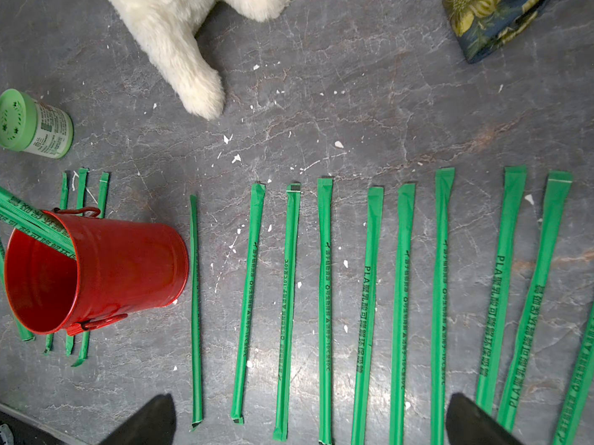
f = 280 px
Q1. Shift needed to aim at the dark floral cloth at (x=487, y=19), excluding any forward motion? No need to be exact.
A1. 128 millimeters right, then 137 millimeters up

Q2. How much further along its pointing direction must the tool tip go to reach the level of the dark floral cloth at (x=487, y=19)? No need to be exact.
A2. 199 millimeters

